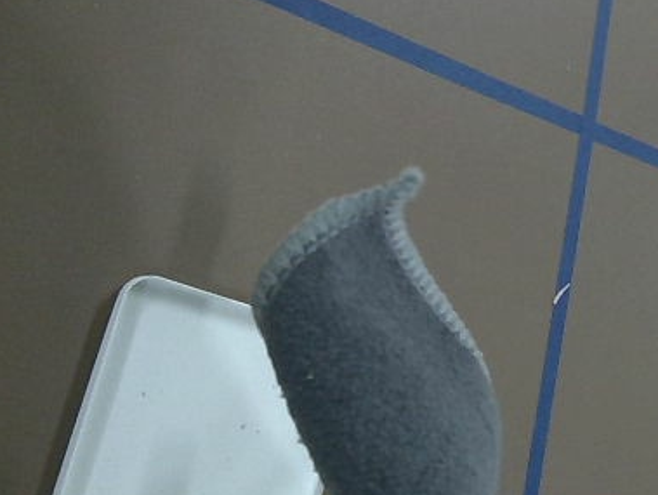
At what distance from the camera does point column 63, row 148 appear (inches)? about 11 in
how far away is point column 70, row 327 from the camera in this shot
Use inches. about 11 in
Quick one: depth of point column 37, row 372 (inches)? about 11 in
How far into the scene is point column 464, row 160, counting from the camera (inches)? about 15 in
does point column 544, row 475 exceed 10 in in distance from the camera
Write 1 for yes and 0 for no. 1
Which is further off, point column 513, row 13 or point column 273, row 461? point column 513, row 13
